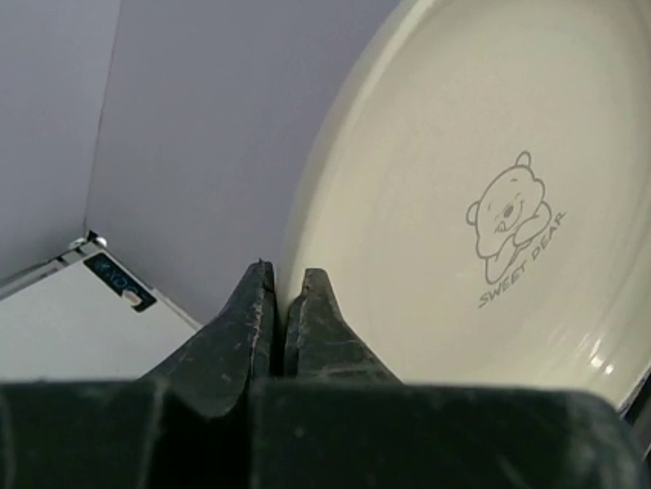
Query: Is the little bear near (510,207) further back in the scene than the point at (77,368)?
Result: no
Query: Which would the camera see as farther away: the cream plate near (541,146) or the point at (130,20)?
Result: the point at (130,20)
Query: How far away from the viewer does the point at (409,74) sit? Roughly is fine.
Result: 14 cm
Query: The point at (37,388) — depth? Roughly is fine.
Result: 3 cm
Query: hey which is further back, the point at (585,183) or the point at (0,183)
Result: the point at (0,183)
Query: What distance is the point at (202,42) from the camera at? Roughly is fine.
Result: 62 cm
Query: Between the cream plate near (541,146) and the little bear near (510,207), how far is it? Roughly is fine.
Result: 2 cm
Query: If I drew a straight line from the point at (585,183) to the point at (130,20), how long would it be? Roughly is fine.
Result: 59 cm
